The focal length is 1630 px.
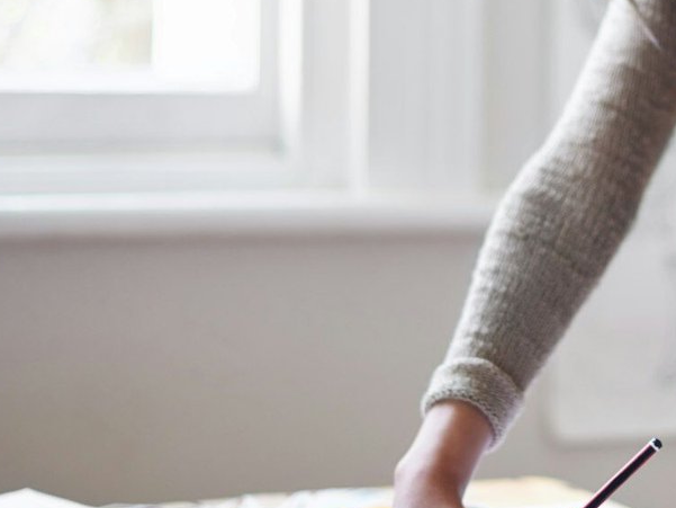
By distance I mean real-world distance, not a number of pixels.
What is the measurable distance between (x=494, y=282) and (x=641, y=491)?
72cm

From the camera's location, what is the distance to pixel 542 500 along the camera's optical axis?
1.43 meters

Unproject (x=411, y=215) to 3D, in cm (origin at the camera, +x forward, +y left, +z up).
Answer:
(173, -8, 4)

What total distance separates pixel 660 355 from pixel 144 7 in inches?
28.3

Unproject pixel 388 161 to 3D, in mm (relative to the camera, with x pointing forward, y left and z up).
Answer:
(1755, -54, 99)

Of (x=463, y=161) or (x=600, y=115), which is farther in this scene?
(x=463, y=161)

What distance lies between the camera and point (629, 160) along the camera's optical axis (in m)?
1.30

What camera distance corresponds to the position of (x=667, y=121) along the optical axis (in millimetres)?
1313

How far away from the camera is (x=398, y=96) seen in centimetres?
176

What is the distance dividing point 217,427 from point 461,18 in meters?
0.51

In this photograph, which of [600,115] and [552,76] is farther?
[552,76]

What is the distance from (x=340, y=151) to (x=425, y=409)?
2.07 feet

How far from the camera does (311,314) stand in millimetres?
1751

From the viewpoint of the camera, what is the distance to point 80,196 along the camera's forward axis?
5.68ft

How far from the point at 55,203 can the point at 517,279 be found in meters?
0.57

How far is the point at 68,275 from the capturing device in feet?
5.48

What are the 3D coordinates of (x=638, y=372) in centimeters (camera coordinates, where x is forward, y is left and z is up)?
(187, -35, -14)

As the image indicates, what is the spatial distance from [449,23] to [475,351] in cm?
62

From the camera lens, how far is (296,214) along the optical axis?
170 cm

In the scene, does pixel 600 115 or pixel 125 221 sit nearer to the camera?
pixel 600 115

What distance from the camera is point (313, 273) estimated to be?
1745 mm
